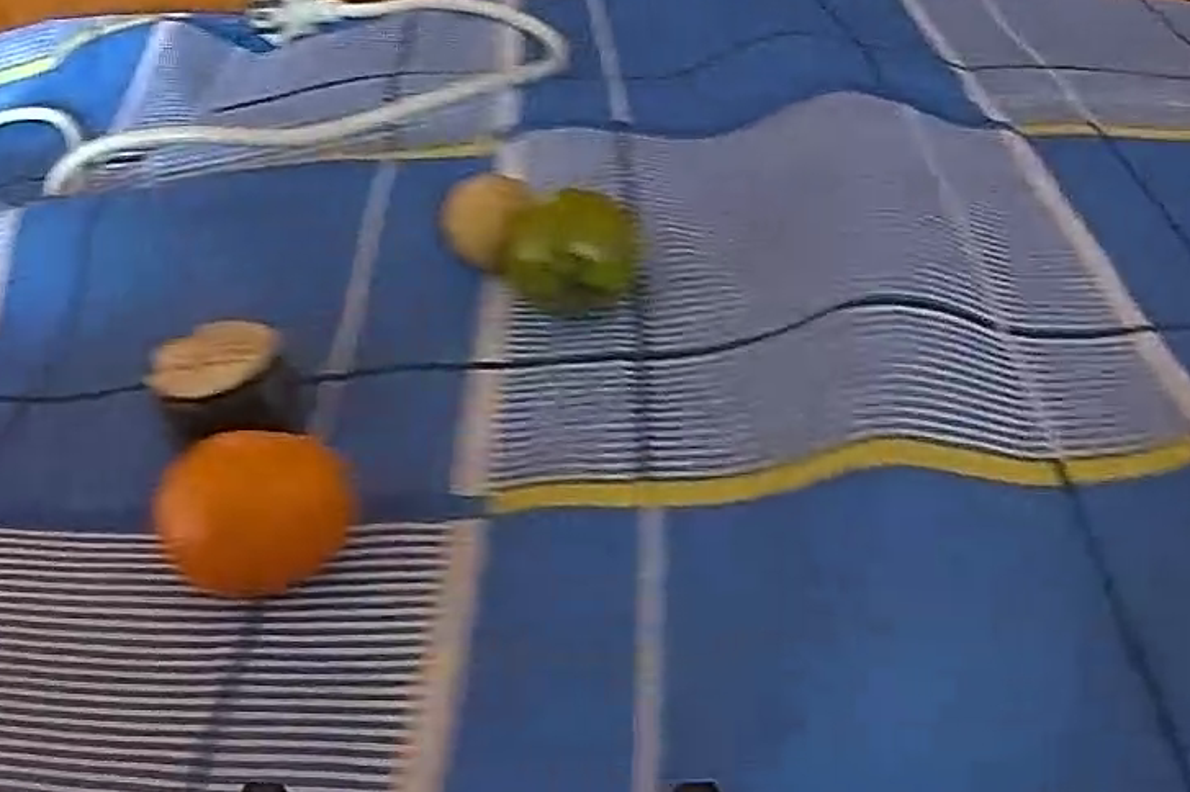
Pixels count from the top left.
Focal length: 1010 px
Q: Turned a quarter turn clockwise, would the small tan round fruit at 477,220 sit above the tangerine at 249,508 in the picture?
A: no
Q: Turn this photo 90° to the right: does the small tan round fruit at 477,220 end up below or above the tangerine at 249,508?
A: below
